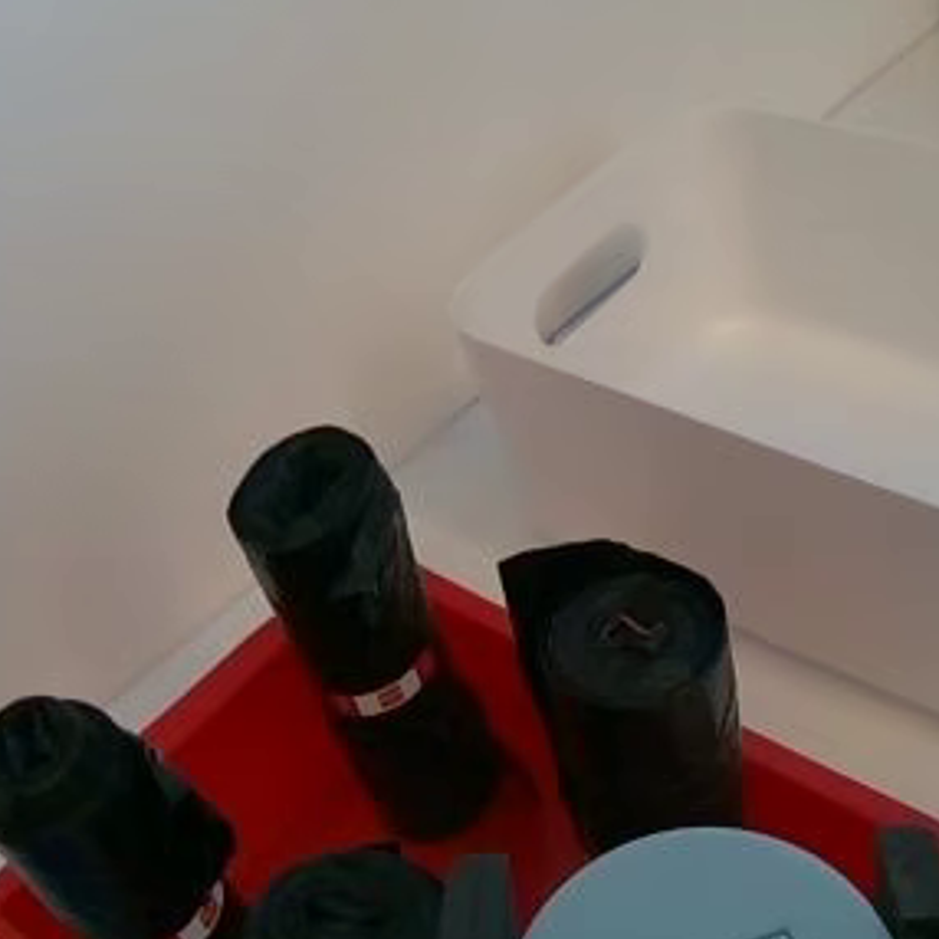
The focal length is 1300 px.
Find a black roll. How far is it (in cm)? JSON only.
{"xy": [618, 632], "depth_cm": 30.8}
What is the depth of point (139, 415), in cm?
48.7
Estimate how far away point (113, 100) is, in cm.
43.1
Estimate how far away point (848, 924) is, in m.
0.166
